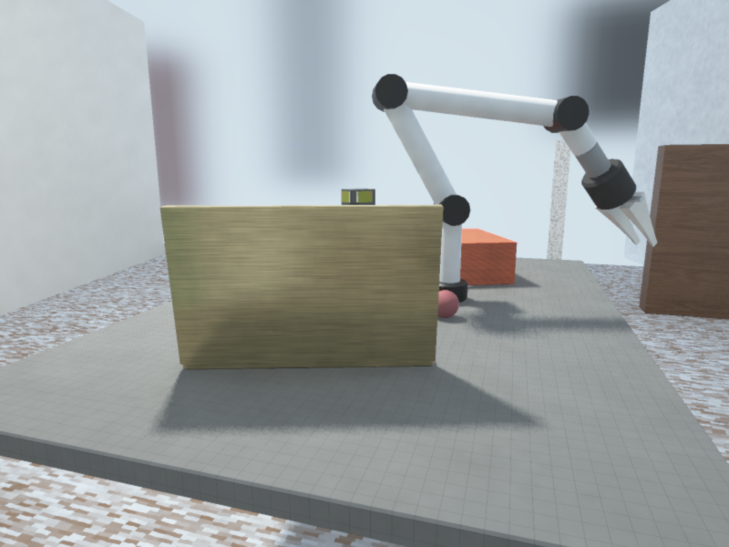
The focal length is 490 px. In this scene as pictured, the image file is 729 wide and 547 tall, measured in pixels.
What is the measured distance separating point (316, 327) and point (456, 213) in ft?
1.258

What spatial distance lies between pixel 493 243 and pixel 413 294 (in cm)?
48.3

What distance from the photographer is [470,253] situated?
100.1cm

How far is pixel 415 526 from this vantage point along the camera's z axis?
1.132ft

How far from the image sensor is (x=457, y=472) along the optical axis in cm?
39.4

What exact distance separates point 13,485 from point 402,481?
1.688 metres

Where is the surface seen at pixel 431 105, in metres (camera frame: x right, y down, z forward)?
(0.111, -0.279, 0.811)

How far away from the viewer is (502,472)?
1.293 ft

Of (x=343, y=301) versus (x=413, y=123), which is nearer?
(x=343, y=301)

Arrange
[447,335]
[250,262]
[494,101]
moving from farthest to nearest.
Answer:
[494,101] → [447,335] → [250,262]

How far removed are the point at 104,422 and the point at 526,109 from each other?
738 mm

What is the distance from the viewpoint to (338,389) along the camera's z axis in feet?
1.781

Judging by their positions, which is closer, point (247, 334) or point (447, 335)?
point (247, 334)

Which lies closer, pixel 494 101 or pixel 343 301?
pixel 343 301

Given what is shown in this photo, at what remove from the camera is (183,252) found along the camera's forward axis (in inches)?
21.66

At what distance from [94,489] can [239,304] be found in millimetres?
1326

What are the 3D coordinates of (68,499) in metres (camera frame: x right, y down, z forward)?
(-0.889, 0.678, 1.466)

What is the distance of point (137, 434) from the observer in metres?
0.452

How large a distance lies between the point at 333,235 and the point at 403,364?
0.600ft

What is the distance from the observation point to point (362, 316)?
1.906 ft

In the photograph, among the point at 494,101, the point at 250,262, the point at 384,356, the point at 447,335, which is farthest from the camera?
the point at 494,101

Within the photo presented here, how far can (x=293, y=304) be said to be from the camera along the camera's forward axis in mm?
574

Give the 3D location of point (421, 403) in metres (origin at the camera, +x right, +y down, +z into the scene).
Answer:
(0.060, 0.136, 0.511)
